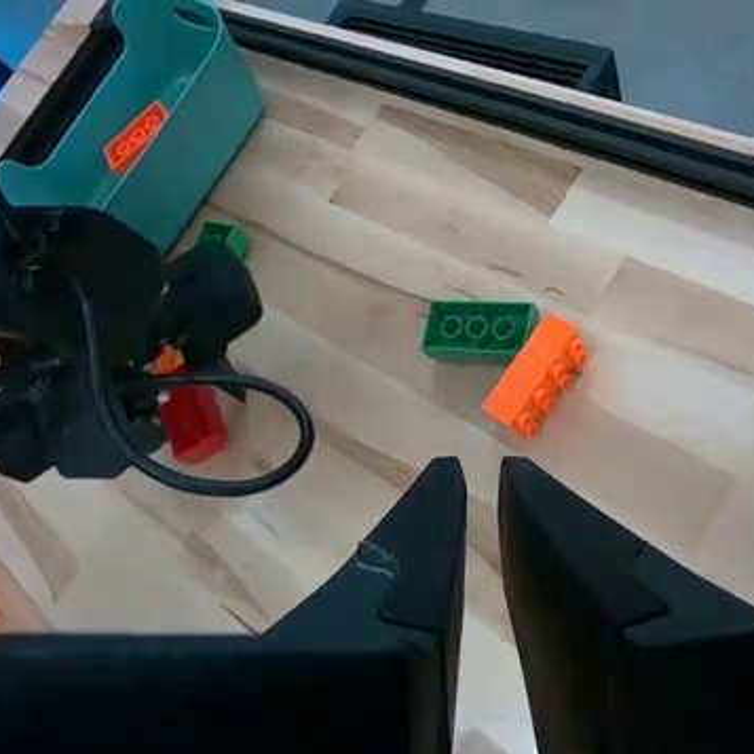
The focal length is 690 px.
Of the orange block at <550, 360> and the teal bin at <170, 49>, the one in front from the camera's view is the orange block.
From the look of it, the green block at <480, 330> is sixteen inches from the camera.
